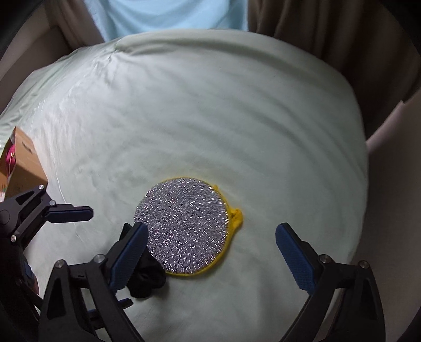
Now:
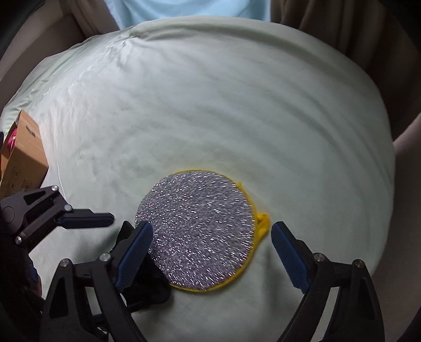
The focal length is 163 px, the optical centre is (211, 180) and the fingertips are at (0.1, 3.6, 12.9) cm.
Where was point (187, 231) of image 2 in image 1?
[176, 226]
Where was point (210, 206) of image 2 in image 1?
[192, 206]
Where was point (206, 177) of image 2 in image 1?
[188, 183]
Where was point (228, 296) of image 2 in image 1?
[214, 280]
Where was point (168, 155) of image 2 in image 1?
[156, 166]
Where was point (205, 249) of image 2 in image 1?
[190, 239]
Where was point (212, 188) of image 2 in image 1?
[193, 191]
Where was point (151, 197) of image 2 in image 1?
[145, 202]
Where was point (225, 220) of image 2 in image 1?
[204, 215]
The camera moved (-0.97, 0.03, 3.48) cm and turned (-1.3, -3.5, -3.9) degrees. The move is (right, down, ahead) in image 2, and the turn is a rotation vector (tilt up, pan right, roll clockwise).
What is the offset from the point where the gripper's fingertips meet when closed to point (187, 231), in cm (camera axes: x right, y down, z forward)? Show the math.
In image 1: (176, 226)
Lens distortion: too large to triangulate
Depth by eye ≈ 12.2 cm
Right of the camera ≈ -1.8 cm
Down from the camera ≈ 4.0 cm
From the fingertips = (right, down, depth) - fingertips = (-1.8, 4.0, 12.2) - (0.1, 3.6, 12.9) = (-1.9, 0.4, -0.7) cm
If I closed now, would that point be between the fingertips? yes
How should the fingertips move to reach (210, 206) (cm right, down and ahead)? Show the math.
In image 1: (192, 206)
Lens distortion: small
Without the rotation = (192, 206) rotated by (1.3, 3.5, 3.9) degrees = (200, 201)
Parallax in x = 200 - 210 = -10 px
Pixels from centre = 200 - 211 = -11 px
Depth = (focal length × move right - pixels from centre × move ahead) / parallax = (163 × (-0.97) - (-11) × 3.48) / (-10) = (-158.11 - (-38.28)) / (-10) = -119.83 / (-10) = 12.0 cm
Right of the camera = (x - centre x) × depth / focal length = (210 - 211) × 12.0 / 163 = -0.1 cm
Down from the camera = (y - centre y) × depth / focal length = (206 - 180) × 12.0 / 163 = 1.9 cm
From the fingertips = (right, down, depth) - fingertips = (-0.1, 1.9, 12.0) - (0.1, 3.6, 12.9) = (-0.2, -1.7, -0.9) cm
If I closed now, would that point be between the fingertips? no
